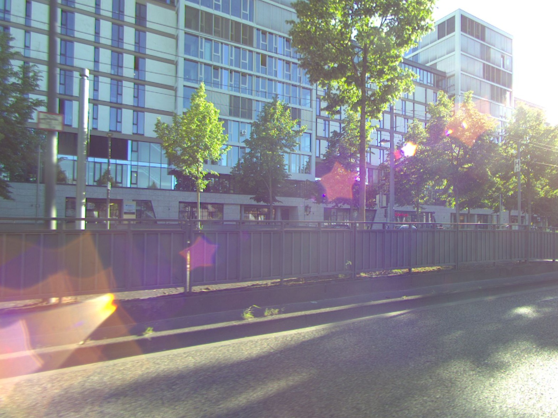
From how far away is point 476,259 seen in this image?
309 inches

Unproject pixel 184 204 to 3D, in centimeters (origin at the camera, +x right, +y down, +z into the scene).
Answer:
(-1322, -58, 4957)

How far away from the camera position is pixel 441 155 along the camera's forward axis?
92.1ft

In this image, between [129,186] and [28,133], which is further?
[129,186]

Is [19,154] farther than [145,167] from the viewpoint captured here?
No

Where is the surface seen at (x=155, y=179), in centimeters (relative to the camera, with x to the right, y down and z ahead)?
(-1406, -326, 4042)

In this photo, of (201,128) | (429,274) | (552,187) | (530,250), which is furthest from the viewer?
(552,187)

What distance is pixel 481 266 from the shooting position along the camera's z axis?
7.76m

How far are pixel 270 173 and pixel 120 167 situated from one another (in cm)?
1745

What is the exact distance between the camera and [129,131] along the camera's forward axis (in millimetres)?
38523

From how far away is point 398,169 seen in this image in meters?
42.6

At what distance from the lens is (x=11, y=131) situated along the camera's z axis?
24.1m

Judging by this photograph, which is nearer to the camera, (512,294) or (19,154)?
(512,294)

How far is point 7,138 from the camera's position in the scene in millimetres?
23628

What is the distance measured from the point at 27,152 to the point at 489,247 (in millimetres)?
27510

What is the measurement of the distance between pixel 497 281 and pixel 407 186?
1335 inches

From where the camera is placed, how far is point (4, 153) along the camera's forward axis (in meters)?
24.0

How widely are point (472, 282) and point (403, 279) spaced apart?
1901 millimetres

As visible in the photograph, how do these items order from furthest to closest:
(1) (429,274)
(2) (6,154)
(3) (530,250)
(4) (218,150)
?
(2) (6,154), (4) (218,150), (3) (530,250), (1) (429,274)

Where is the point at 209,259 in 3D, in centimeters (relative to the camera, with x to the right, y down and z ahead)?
(-96, 68, 489)

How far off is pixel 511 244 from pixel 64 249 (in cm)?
940

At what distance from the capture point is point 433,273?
6.85 metres

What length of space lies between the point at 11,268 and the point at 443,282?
6947 millimetres
